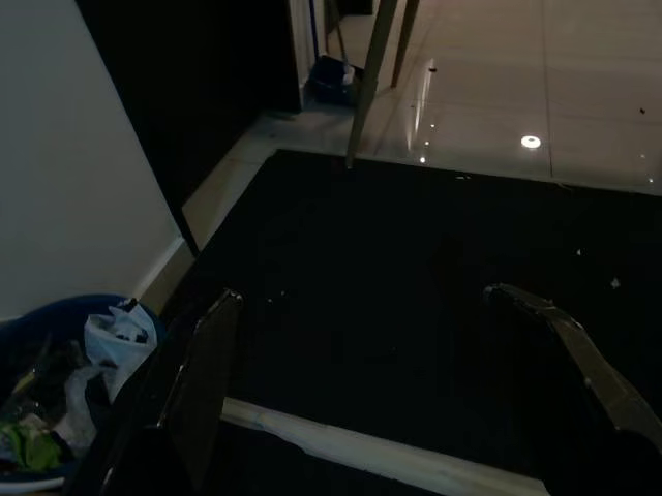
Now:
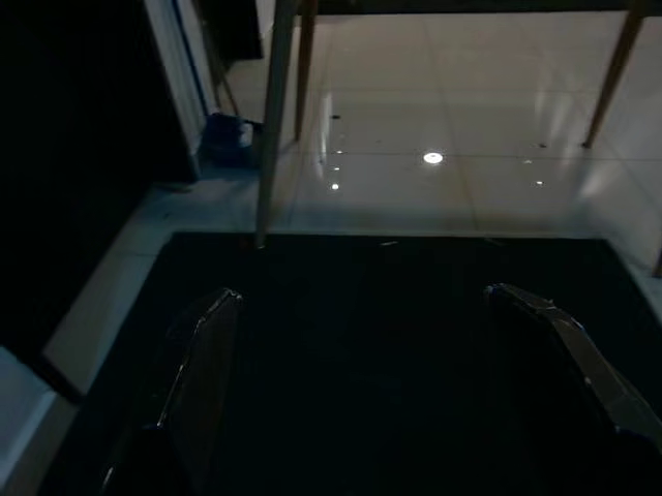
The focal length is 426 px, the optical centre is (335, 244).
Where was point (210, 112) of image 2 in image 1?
[320, 53]
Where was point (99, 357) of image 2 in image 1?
[212, 229]
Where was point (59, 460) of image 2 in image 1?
[179, 291]
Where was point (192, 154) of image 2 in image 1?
[300, 87]
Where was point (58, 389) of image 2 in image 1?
[186, 237]
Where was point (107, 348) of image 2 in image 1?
[218, 224]
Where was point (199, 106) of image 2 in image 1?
[312, 47]
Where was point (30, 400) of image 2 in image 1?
[167, 239]
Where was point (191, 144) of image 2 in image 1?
[301, 78]
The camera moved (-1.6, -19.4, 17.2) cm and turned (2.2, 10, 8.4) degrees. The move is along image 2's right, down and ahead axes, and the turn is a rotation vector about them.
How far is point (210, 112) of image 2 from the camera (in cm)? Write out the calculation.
Same point in image 1: (320, 53)
Lens distortion: small
With the camera's turn undone = (320, 53) rotated by (-2.2, -10, -8.4) degrees = (218, 77)
Parallax in y = 77 - 112 = -35 px
Pixels from centre = 77 - 244 = -167 px
Depth = (focal length · move down - pixels from centre · move ahead) / parallax = (426 · (-19.4) - (-167) · 17.2) / (-35) = (-8264.4 - (-2872.4)) / (-35) = -5392 / (-35) = 154.1 cm
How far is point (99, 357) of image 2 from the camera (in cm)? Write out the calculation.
Same point in image 1: (212, 229)
Lens distortion: small
With the camera's turn undone = (212, 229) rotated by (-2.2, -10, -8.4) degrees = (127, 270)
Parallax in y = 270 - 357 = -87 px
Pixels from centre = 270 - 244 = 26 px
Depth = (focal length · move down - pixels from centre · move ahead) / parallax = (426 · (-19.4) - 26 · 17.2) / (-87) = (-8264.4 - 447.2) / (-87) = -8711.6 / (-87) = 100.1 cm
